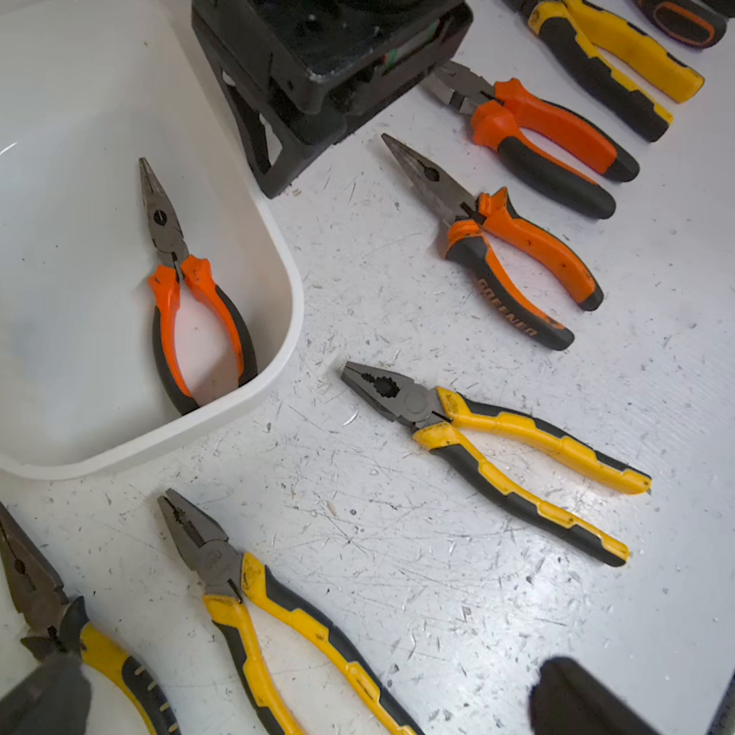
> Looking at the image, is the box at pixel (34, 306) situated on the gripper's left or right?
left
> Depth estimate for the box at pixel (34, 306), please.
roughly 28.3 cm
> I'm the arm. In my wrist camera, how far is the box at pixel (34, 306) above or below where I'm pointing?
up: 1.4 cm
